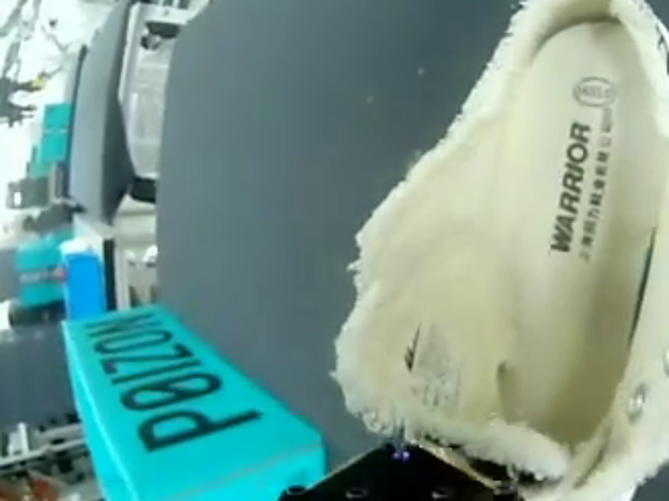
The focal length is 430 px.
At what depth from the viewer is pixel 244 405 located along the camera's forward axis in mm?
349

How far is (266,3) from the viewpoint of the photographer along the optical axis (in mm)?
362

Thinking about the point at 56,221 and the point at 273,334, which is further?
the point at 56,221

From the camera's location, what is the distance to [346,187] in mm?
280

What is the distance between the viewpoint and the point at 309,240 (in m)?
0.31

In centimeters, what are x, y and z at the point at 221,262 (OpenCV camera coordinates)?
(-11.5, 1.1, 43.0)

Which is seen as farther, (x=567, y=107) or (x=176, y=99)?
(x=176, y=99)

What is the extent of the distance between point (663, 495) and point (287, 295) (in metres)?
0.29

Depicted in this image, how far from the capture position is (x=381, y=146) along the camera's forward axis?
255 mm

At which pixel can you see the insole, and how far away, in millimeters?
(584, 232), 138 millimeters

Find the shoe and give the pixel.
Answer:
[549,262]

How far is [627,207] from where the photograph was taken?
125mm

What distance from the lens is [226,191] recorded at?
417 mm

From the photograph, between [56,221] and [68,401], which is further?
[56,221]

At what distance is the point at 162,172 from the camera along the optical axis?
58.3 cm

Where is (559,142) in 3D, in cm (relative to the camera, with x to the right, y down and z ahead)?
(8.3, -4.3, 14.5)

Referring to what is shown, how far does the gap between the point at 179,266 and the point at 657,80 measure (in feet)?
1.75

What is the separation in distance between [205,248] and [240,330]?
109 mm

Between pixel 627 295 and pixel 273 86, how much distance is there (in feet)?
1.02
